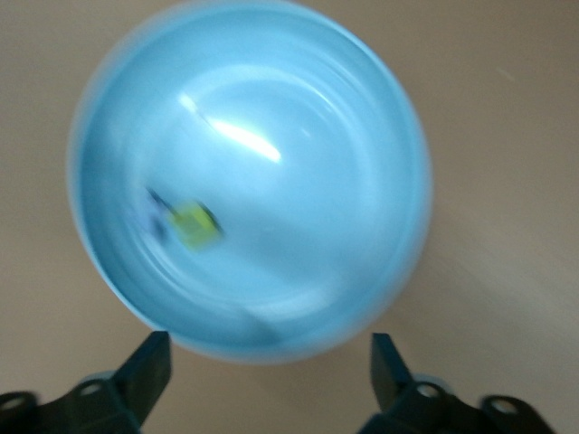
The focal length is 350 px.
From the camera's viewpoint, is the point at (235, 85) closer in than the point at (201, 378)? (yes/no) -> yes
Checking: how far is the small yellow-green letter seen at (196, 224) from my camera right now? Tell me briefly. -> Approximately 21.4 cm.
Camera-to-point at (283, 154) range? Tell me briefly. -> Depth: 21.0 cm.
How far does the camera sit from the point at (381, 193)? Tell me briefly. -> That's 20.2 cm.
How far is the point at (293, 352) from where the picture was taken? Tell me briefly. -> 22.9 cm.
